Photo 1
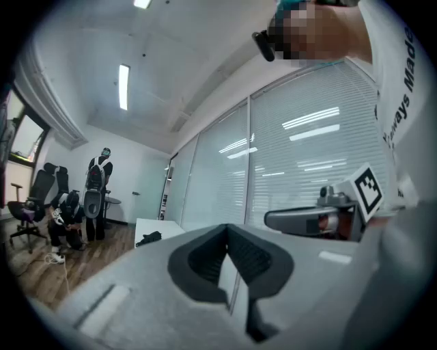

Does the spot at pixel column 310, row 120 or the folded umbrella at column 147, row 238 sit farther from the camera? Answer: the folded umbrella at column 147, row 238
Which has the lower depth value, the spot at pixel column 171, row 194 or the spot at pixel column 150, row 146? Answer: the spot at pixel column 171, row 194
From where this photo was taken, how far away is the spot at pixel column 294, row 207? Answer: 49.8 cm
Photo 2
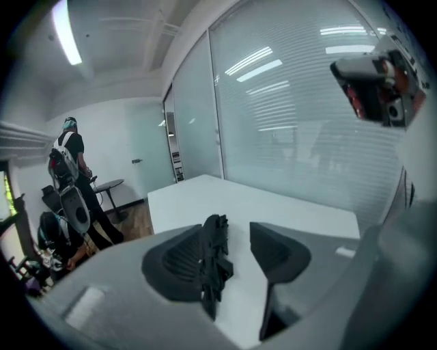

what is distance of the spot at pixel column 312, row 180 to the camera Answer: 39.7 cm
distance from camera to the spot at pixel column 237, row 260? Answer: 22.4 cm
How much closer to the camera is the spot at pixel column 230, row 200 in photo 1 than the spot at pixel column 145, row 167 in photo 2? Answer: 115.3 cm
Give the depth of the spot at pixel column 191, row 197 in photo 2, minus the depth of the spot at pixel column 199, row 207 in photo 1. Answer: -55.2 cm
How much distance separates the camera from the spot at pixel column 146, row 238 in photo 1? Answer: 66.2 cm
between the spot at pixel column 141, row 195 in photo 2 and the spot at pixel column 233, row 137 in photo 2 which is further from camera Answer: the spot at pixel column 141, row 195 in photo 2
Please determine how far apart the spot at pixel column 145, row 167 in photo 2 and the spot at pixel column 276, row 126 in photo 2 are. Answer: 251.0 cm
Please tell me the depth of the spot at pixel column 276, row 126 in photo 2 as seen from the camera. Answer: 47.9 cm
